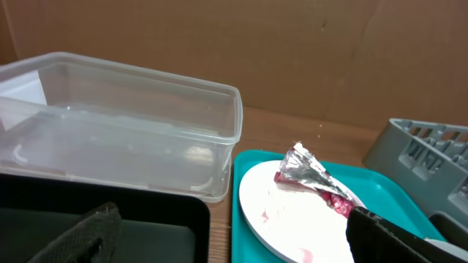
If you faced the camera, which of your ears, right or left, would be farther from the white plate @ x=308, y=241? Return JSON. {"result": "right"}
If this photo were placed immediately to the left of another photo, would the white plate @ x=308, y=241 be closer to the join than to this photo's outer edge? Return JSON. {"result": "yes"}
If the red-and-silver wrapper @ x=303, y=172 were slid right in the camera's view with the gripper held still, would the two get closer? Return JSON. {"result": "no"}
